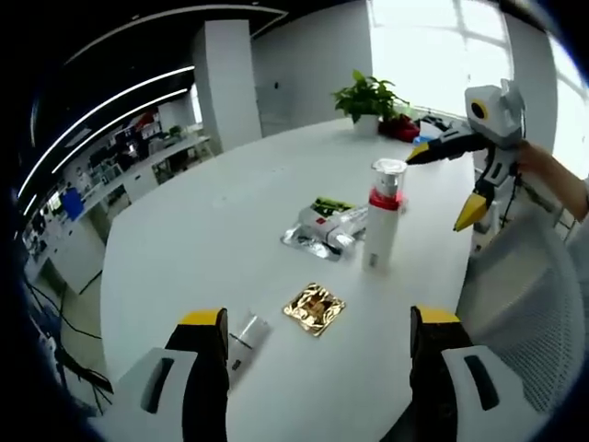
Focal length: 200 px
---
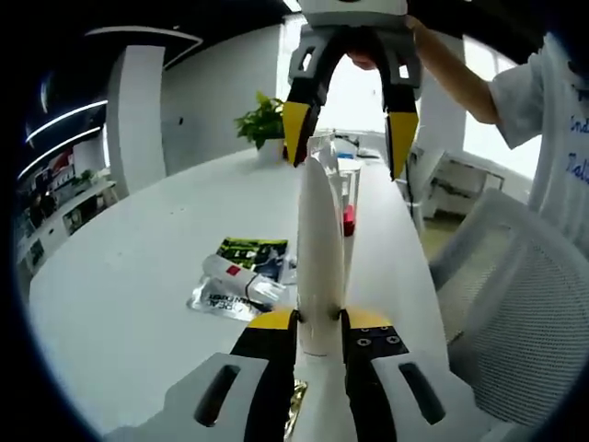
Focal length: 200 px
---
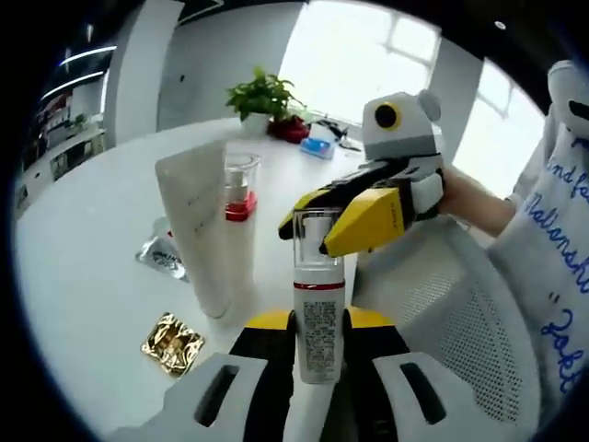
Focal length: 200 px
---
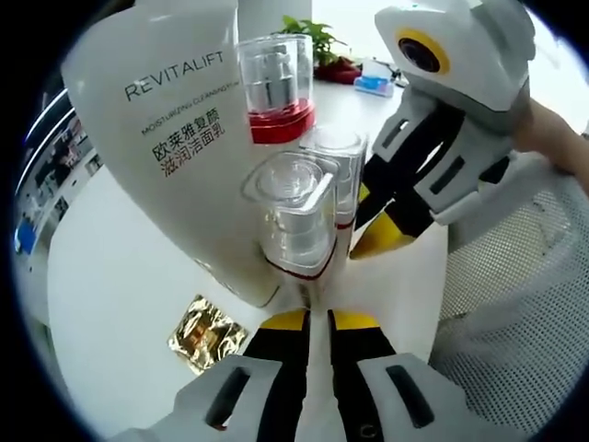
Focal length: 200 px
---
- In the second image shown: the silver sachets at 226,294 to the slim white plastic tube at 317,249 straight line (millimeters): 191
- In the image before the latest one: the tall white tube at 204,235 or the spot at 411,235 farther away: spot at 411,235
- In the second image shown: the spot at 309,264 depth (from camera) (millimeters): 93
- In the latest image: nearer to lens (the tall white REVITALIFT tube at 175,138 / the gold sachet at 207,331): tall white REVITALIFT tube
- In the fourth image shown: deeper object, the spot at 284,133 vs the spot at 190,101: spot at 284,133
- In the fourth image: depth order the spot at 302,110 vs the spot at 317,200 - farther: spot at 302,110
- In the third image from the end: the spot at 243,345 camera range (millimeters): 67
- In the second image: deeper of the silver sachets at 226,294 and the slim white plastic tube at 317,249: silver sachets
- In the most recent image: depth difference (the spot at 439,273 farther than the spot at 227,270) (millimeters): 82
